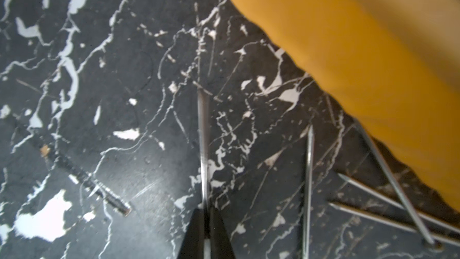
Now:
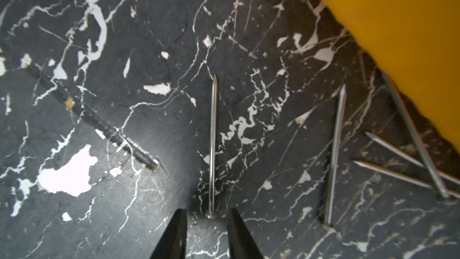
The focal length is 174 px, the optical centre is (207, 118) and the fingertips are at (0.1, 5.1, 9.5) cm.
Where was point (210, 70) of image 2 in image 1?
[177, 114]
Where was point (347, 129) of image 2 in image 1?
[319, 169]
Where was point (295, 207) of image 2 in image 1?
[271, 252]
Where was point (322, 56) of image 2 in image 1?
[287, 97]
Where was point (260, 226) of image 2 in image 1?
out of view
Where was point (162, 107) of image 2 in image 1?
[131, 152]
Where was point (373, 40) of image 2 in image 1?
[331, 87]
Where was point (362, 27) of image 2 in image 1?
[318, 74]
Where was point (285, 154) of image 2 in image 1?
[256, 197]
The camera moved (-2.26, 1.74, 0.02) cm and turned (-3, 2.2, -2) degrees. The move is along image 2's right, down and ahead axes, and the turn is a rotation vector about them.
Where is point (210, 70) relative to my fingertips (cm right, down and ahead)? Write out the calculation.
Match in image 1: (177, 114)
Lens distortion: small
Corrected for the turn = (177, 114) rotated by (3, -2.2, 2) degrees = (170, 104)
Disparity in x = 170 - 210 = -40 px
Pixels from centre = 170 - 207 = -37 px
Depth = (focal length * move right - pixels from centre * move ahead) / disparity = (174 * (-2.26) - (-37) * 0.02) / (-40) = (-393.24 - (-0.74)) / (-40) = -392.5 / (-40) = 9.8 cm
Right of the camera ≈ 0.2 cm
Down from the camera ≈ -2.5 cm
From the fingertips = (right, down, depth) - fingertips = (0.2, -2.5, 9.8) - (0.1, 5.1, 9.5) = (0.1, -7.6, 0.3) cm
Between the fingers? no
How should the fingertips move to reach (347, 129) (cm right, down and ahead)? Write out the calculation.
Match in image 1: (319, 169)
Lens distortion: small
Corrected for the turn = (319, 169) rotated by (3, -2.2, 2) degrees = (307, 162)
Disparity in x = 307 - 347 = -40 px
Pixels from centre = 307 - 207 = 100 px
Depth = (focal length * move right - pixels from centre * move ahead) / disparity = (174 * (-2.26) - 100 * 0.02) / (-40) = (-393.24 - 2) / (-40) = -395.24 / (-40) = 9.9 cm
Right of the camera = (x - centre x) * depth / focal length = (347 - 207) * 9.9 / 174 = 8.0 cm
Down from the camera = (y - centre y) * depth / focal length = (129 - 118) * 9.9 / 174 = 0.6 cm
From the fingertips = (right, down, depth) - fingertips = (8.0, 0.6, 9.9) - (0.1, 5.1, 9.5) = (7.9, -4.5, 0.4) cm
Between the fingers? no
